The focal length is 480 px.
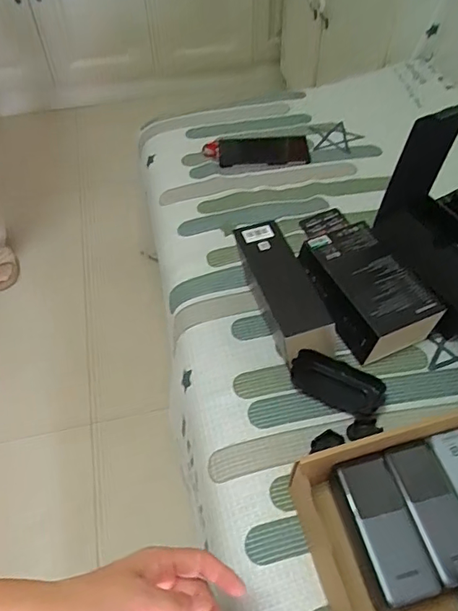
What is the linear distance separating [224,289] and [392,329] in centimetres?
24.0

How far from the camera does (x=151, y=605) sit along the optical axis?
0.325 meters

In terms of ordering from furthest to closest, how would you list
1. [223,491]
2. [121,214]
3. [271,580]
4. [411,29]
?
[121,214] > [411,29] > [223,491] > [271,580]

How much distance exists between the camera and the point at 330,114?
99.3cm

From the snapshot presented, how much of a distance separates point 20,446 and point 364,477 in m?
0.835

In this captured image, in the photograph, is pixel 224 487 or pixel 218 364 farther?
pixel 218 364

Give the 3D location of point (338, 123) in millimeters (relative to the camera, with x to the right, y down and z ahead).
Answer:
(217, -360, 961)

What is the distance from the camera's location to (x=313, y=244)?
674 millimetres

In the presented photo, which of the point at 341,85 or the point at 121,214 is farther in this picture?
the point at 121,214

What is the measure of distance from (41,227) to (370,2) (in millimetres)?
1078

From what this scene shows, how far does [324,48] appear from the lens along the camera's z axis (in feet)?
4.517

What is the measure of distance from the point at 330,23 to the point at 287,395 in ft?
3.758

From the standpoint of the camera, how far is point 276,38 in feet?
5.660

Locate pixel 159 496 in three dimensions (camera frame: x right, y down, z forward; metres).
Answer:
(-0.146, 0.401, 1.018)

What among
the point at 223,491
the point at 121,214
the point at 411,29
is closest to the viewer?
the point at 223,491

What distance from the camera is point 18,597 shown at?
12.82 inches

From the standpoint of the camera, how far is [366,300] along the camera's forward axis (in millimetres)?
612

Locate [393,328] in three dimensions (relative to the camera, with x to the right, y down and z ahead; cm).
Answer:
(19.8, 2.8, 58.5)

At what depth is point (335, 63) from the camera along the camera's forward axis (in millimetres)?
1415

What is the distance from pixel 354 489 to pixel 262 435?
0.418 ft

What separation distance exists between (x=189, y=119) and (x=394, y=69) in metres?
0.463

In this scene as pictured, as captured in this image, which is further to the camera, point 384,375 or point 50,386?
point 50,386

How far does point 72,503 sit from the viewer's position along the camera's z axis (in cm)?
106.1
